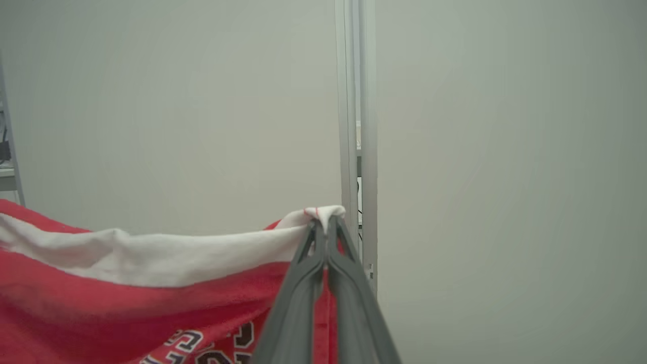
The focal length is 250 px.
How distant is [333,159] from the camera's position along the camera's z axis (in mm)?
542

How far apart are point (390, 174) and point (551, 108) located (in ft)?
1.01

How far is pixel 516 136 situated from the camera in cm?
45.5

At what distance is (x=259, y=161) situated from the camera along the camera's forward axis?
58.0 centimetres

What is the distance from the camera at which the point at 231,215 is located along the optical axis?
61.5 centimetres

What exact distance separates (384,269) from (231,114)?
49.9cm

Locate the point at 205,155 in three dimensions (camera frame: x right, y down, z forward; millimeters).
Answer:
(-286, -112, 608)

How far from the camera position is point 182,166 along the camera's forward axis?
2.051ft

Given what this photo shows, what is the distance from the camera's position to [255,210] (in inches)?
23.59

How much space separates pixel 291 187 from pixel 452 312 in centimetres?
44.8

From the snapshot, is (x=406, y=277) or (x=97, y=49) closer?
(x=406, y=277)

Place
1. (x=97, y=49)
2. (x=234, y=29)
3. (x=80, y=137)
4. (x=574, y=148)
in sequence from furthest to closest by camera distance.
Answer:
(x=80, y=137) → (x=97, y=49) → (x=234, y=29) → (x=574, y=148)

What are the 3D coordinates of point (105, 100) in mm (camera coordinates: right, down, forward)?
(-576, -268, 642)

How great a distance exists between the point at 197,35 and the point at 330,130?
0.38 m

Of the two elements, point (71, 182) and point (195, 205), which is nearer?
point (195, 205)

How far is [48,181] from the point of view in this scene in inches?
28.66

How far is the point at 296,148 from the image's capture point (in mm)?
556

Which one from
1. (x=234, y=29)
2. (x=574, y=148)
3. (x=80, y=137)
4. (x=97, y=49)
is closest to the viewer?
(x=574, y=148)

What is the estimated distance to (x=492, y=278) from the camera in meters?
0.50

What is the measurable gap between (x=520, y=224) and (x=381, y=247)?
0.895ft

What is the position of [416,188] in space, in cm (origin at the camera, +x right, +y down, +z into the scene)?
(19.5, -2.7, 51.6)

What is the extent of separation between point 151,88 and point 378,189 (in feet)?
1.99

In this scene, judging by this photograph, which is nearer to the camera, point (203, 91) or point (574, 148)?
point (574, 148)
